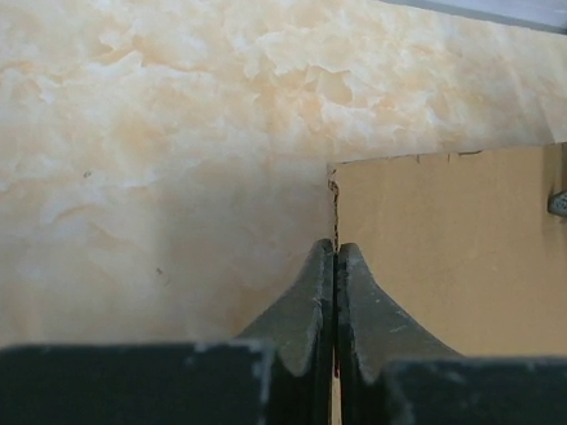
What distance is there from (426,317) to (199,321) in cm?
12.5

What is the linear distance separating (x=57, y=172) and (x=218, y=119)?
0.090 meters

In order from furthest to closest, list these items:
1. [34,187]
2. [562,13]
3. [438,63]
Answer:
[562,13] > [438,63] > [34,187]

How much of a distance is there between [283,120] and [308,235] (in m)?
0.074

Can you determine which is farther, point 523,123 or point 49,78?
point 523,123

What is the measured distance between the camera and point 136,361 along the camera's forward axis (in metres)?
0.035

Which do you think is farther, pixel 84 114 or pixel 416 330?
pixel 84 114

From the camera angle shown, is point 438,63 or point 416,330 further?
point 438,63

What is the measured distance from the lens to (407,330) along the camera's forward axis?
0.085 meters

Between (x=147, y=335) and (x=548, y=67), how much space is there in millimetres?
449

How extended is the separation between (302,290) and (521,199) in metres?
0.270

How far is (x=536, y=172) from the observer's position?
335mm

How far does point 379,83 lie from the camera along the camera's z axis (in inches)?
14.21

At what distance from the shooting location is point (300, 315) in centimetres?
9.3

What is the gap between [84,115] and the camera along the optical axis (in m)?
0.263

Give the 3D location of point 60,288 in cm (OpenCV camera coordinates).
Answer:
(-9.8, 3.4, 23.6)

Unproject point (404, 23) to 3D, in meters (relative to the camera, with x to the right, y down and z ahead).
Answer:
(0.098, -0.153, 0.395)

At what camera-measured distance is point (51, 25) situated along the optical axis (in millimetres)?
269

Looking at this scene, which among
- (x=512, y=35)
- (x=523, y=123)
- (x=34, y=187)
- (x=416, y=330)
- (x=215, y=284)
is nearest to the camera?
(x=416, y=330)

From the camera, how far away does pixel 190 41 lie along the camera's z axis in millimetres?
303

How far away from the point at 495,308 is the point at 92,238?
0.782 ft

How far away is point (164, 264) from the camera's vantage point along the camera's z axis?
259mm

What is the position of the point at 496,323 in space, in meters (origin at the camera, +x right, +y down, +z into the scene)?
(0.136, 0.071, 0.312)
